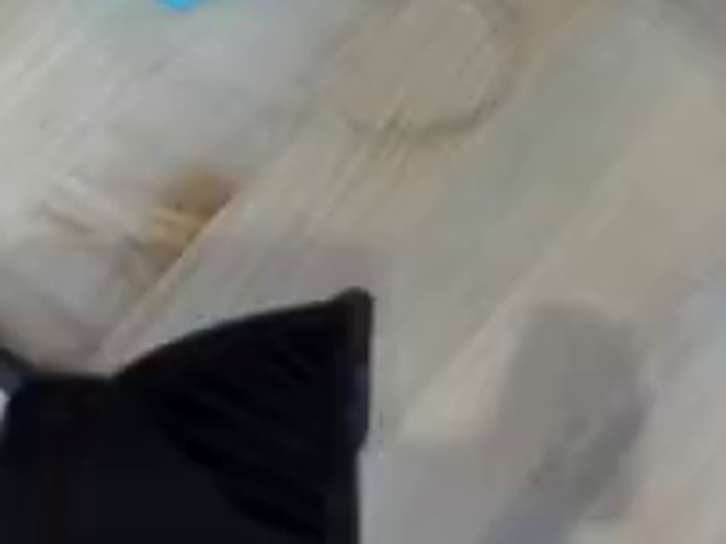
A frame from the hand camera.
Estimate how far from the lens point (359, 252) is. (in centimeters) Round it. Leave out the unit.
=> 43
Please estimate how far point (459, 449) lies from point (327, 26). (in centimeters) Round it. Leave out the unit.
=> 15
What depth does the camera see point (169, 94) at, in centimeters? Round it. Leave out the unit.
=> 43
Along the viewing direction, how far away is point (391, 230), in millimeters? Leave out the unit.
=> 437
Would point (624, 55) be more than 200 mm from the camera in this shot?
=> Yes
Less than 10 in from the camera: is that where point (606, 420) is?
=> No
